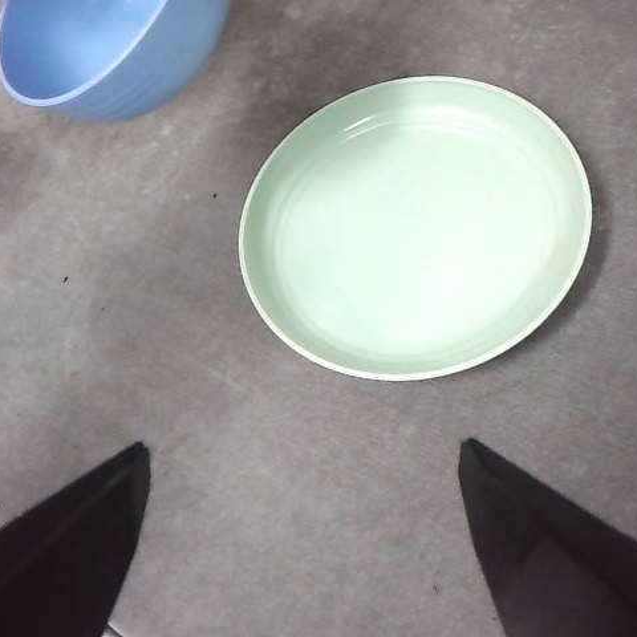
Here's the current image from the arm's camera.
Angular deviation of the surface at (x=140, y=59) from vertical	10°
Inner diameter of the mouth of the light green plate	19 centimetres
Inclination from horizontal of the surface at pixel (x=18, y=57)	57°
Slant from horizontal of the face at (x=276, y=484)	0°
